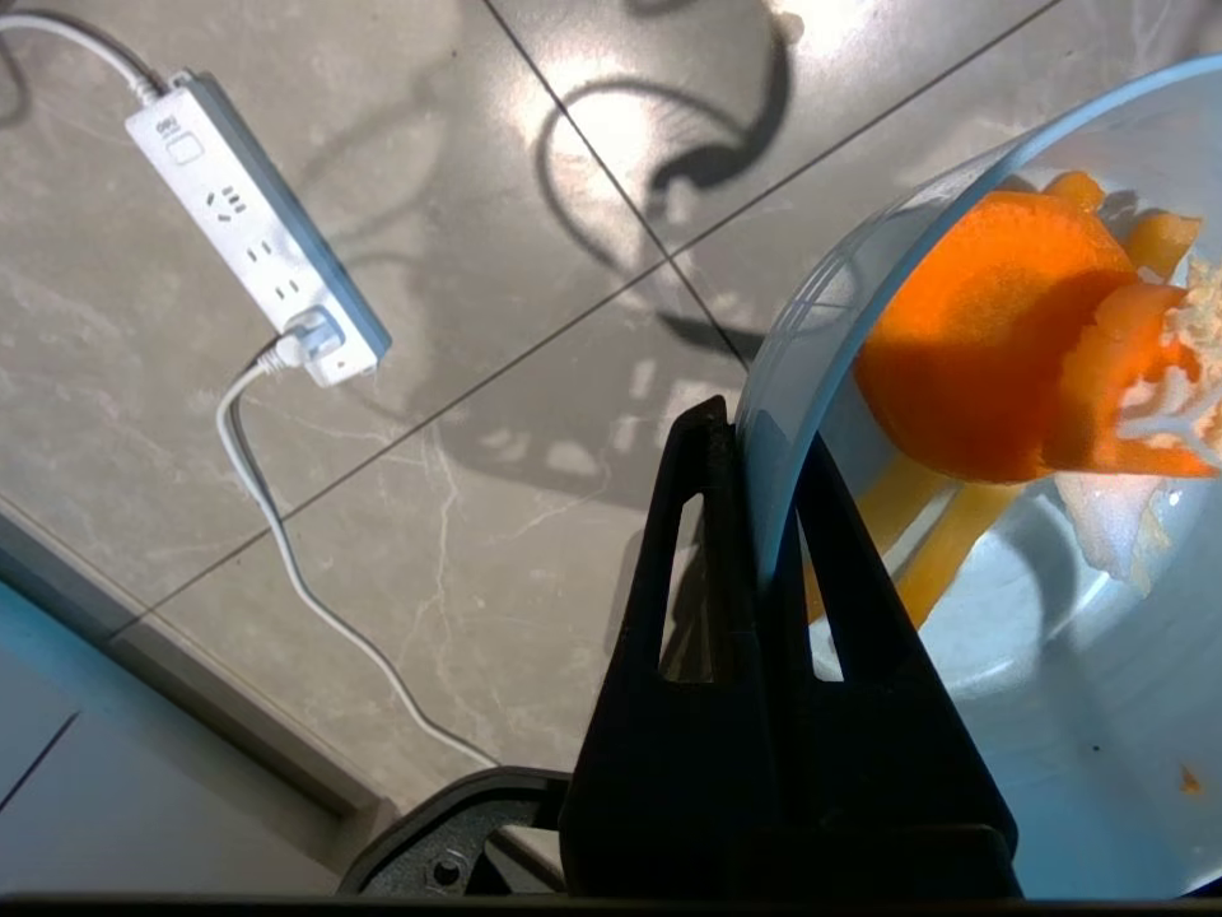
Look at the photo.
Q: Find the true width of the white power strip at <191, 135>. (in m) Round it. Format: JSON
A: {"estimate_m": 0.06}
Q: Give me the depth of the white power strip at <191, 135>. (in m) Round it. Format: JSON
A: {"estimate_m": 0.53}
